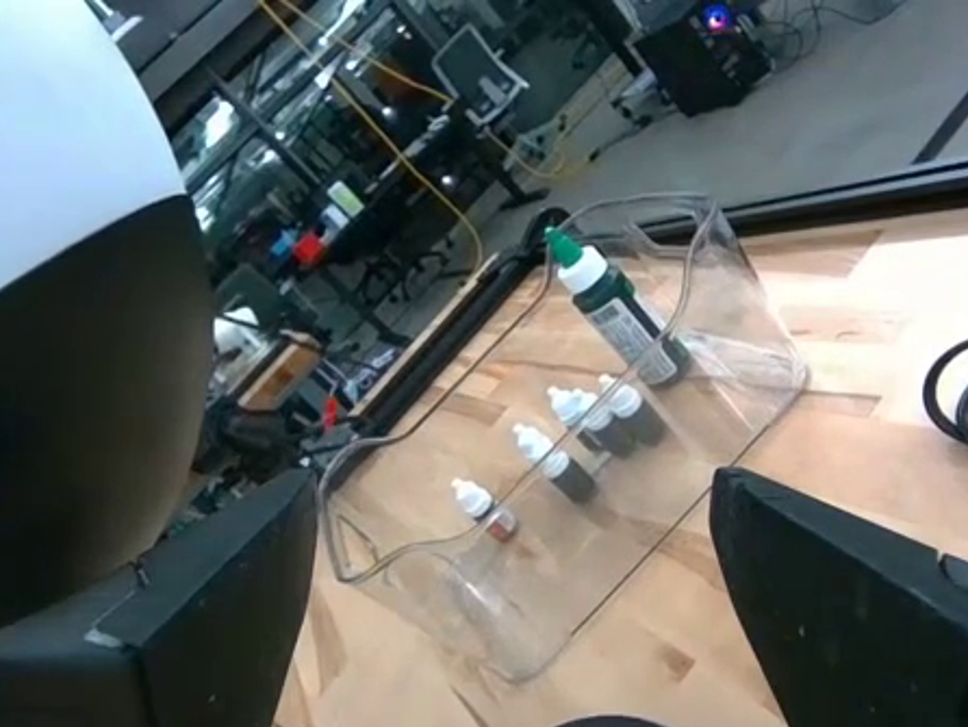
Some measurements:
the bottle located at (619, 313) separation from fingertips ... 0.293 meters
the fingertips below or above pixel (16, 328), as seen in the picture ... below
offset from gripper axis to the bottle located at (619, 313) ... right: 0.073 meters, down: 0.043 meters
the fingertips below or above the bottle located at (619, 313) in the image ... below
